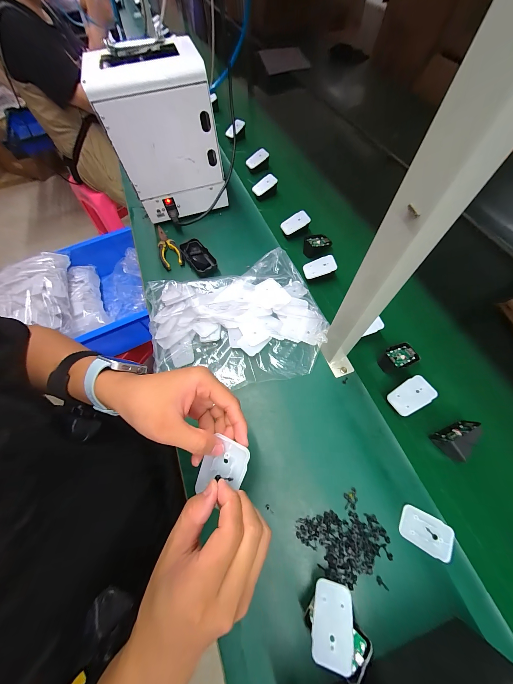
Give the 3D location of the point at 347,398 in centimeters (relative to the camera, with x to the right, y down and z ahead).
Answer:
(16.3, 10.0, 41.5)

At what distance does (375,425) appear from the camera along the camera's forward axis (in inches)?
15.46

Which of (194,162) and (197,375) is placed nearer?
(197,375)

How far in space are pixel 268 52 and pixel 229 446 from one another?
183.1cm

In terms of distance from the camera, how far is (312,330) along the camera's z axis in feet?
1.505

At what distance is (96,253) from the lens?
0.843m

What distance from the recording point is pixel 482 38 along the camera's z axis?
120mm

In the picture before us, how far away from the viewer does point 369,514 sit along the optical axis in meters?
0.340

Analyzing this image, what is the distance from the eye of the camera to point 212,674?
0.766m

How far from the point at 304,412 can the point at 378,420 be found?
124mm

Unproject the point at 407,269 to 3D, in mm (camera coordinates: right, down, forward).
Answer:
(154, -74, 236)

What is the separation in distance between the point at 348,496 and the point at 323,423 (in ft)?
0.358

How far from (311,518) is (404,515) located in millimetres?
135

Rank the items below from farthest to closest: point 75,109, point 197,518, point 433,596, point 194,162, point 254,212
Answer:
point 75,109 → point 254,212 → point 194,162 → point 433,596 → point 197,518

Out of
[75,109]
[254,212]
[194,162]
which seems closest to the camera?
[194,162]

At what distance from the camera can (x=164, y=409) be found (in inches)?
8.53

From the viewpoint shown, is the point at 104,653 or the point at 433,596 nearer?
the point at 104,653

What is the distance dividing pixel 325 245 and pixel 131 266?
0.625 m

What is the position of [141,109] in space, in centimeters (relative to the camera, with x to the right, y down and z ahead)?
(-21.5, -43.1, 43.5)

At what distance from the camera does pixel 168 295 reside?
0.506 m

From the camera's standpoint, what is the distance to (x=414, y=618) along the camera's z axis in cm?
29.8

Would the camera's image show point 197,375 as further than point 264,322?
No

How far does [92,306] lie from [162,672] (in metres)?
0.816
